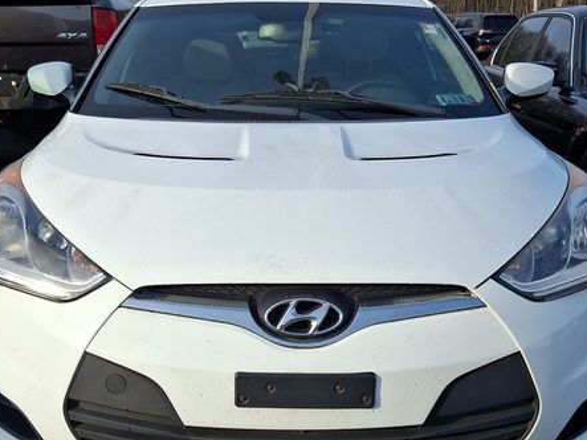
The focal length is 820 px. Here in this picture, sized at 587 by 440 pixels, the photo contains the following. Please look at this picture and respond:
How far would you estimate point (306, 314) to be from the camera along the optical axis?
6.40ft

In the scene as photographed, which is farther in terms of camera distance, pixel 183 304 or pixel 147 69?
pixel 147 69

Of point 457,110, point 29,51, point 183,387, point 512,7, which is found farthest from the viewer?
point 512,7

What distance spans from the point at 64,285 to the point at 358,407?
805 millimetres

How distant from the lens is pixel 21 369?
2.04m

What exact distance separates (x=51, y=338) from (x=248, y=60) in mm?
1673

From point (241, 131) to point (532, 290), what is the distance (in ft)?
3.80

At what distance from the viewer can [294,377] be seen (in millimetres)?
1900

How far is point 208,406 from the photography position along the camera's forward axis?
1.91m

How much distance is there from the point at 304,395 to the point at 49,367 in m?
0.63

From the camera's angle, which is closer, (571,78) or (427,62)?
(427,62)

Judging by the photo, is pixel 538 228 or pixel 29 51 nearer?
pixel 538 228

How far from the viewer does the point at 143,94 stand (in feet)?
10.3

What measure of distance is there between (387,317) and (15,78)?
5.61 meters

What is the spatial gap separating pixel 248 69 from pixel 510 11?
27131 millimetres

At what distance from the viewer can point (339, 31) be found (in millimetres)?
3501

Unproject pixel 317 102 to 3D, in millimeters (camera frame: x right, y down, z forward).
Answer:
(90, -440, 3088)

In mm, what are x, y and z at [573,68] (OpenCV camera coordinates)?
(1849, -1002, 5453)

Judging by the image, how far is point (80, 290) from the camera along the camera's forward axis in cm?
204

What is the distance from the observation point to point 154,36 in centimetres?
349

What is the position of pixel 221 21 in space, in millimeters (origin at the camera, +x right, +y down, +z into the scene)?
(-306, -845, 3518)

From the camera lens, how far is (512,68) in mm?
3810

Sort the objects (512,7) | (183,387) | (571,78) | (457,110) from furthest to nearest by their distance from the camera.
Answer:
(512,7) > (571,78) > (457,110) > (183,387)
